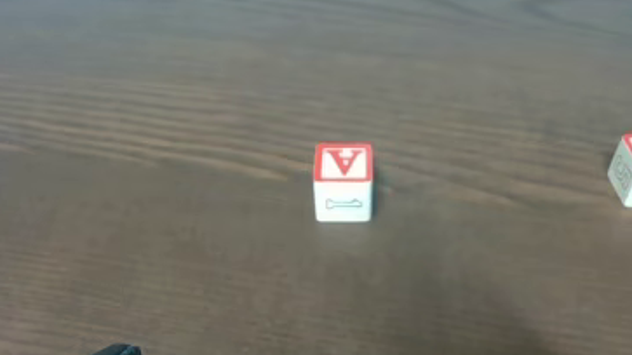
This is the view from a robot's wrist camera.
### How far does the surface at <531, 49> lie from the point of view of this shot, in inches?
Approximately 16.9 in.

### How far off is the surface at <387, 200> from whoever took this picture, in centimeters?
Approximately 31.8 cm.

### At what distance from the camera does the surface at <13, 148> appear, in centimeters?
Approximately 36.7 cm.

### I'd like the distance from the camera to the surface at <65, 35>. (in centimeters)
Approximately 46.3 cm.

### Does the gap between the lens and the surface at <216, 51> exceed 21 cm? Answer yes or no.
Yes.

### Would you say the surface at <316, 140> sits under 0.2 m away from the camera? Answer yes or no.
No.

